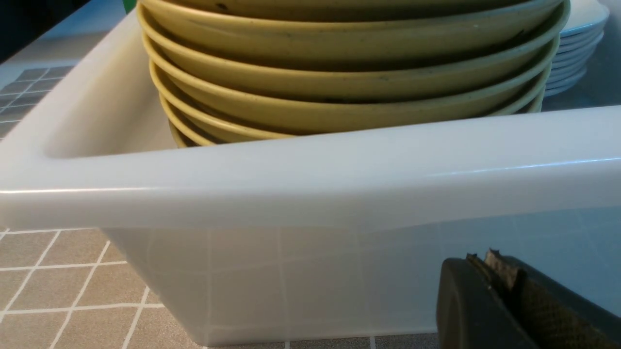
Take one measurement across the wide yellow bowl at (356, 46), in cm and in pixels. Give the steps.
Actual size ≈ 13.1 cm
Edge pixels: (175, 35), (524, 35)
Apparent size = 524 - 175 = 349 px
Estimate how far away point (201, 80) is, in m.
0.17
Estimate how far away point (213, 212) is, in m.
0.13
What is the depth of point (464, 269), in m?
0.11
